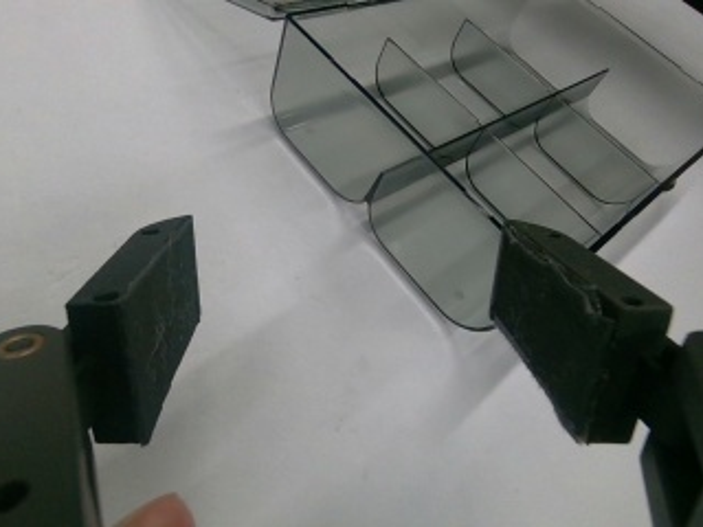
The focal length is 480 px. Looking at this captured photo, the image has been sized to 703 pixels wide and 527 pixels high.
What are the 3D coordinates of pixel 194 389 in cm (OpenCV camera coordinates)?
(-4.3, 3.5, 12.7)

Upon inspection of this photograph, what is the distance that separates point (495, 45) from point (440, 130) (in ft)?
0.24

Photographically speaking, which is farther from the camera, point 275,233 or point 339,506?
point 275,233

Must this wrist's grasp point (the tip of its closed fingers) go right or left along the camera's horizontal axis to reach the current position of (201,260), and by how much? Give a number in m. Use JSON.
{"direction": "left", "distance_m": 0.045}

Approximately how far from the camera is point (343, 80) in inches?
5.98

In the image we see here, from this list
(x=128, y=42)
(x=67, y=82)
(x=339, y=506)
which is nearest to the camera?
(x=339, y=506)

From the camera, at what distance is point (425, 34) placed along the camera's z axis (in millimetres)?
231

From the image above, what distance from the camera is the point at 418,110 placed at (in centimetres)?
22.9

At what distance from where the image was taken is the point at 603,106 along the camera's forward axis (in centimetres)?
27.6

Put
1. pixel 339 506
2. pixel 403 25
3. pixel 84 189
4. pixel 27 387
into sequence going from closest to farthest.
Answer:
pixel 27 387, pixel 339 506, pixel 84 189, pixel 403 25

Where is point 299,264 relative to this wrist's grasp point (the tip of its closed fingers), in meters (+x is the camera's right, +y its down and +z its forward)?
(-0.014, 0.005, 0.054)

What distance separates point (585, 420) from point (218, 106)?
0.17 metres

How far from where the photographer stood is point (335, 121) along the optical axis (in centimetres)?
16.4

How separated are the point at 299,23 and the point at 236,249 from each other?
3.28 inches

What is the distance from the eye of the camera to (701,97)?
0.24 meters

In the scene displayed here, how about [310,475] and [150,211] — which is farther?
[150,211]

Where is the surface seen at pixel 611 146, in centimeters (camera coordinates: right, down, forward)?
(14.2, -6.4, 27.1)

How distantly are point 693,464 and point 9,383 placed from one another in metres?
0.09

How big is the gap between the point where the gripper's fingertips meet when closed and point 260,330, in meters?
0.05

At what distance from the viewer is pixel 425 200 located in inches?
6.28

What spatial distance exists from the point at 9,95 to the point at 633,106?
291 millimetres

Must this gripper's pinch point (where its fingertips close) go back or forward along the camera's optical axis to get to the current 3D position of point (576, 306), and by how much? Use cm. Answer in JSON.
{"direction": "back", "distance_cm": 2.7}

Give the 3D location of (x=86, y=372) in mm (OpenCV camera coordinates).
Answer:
(-41, 17, 71)

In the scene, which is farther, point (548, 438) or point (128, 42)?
point (128, 42)

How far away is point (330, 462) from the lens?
13.0cm

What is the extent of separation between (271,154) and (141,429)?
0.13 metres

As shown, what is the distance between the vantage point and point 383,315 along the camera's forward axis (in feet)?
0.53
